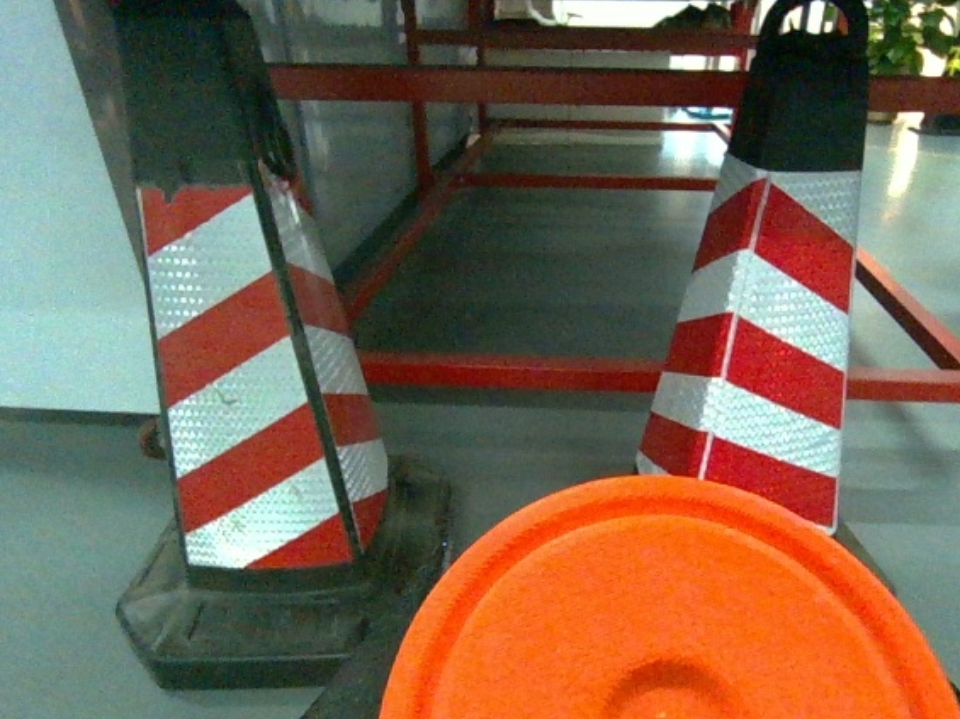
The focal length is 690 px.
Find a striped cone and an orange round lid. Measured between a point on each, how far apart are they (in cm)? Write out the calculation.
Striped cone: pixel (750, 401), depth ≈ 72.4 cm
Orange round lid: pixel (655, 641), depth ≈ 6.3 cm
Gap in the image plane ≈ 20.7 cm
Depth gap = 72.4 − 6.3 = 66.1 cm
Total distance = √(gap in the image plane² + depth gap²) = √(20.7² + 66.1²) = 69.3 cm
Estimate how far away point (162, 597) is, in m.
0.776
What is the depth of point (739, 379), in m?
0.713
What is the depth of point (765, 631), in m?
0.063
